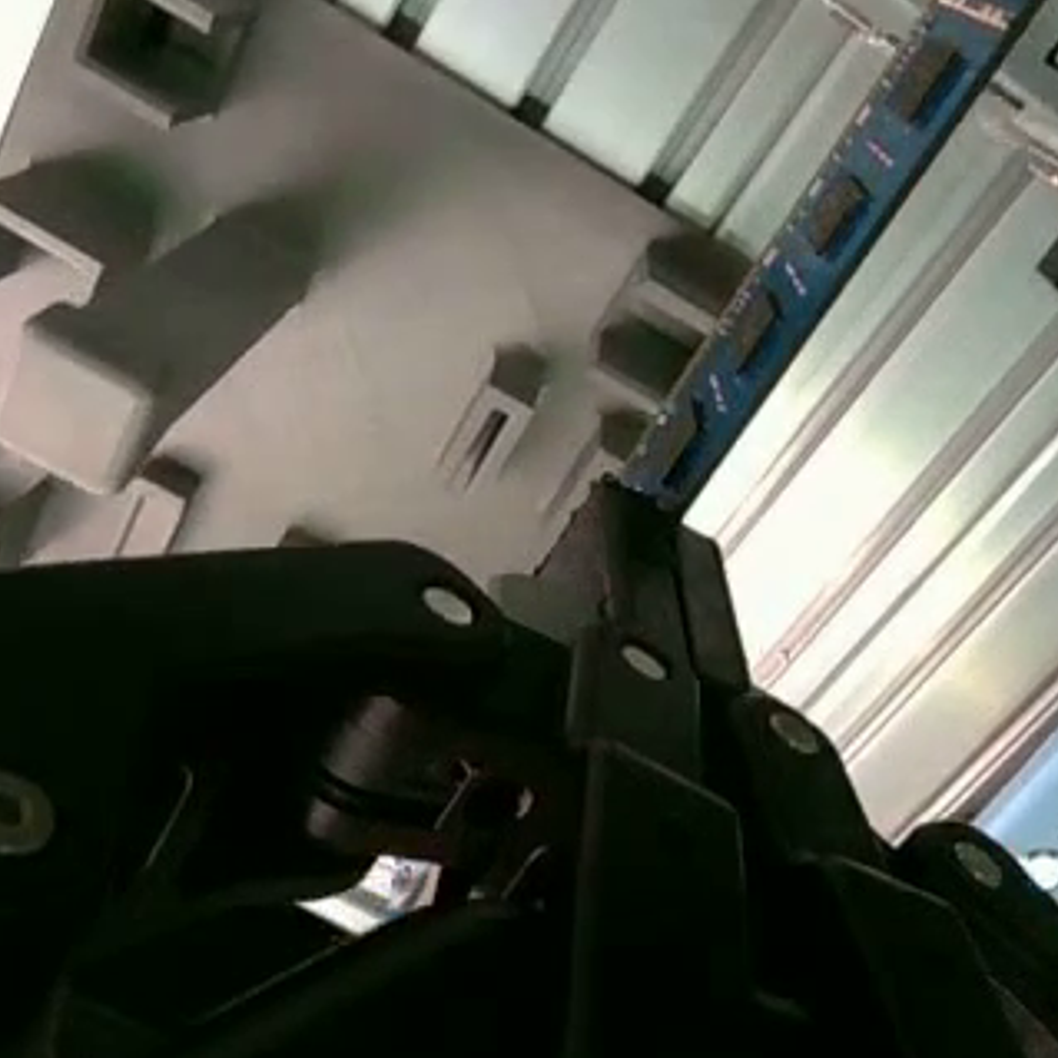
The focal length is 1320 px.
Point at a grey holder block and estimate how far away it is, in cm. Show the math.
Location: (104, 373)
Endpoints: (98, 297), (201, 395)
Span in pixels = √((201 - 98)² + (395 - 297)²) = 142 px
Physical span ≈ 2.8 cm
Depth = focal length × physical span / span in pixels = 1320 × 2.8 / 142 = 26.0 cm
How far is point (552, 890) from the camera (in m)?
0.092
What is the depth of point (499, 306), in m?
0.376
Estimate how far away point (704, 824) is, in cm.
9.9
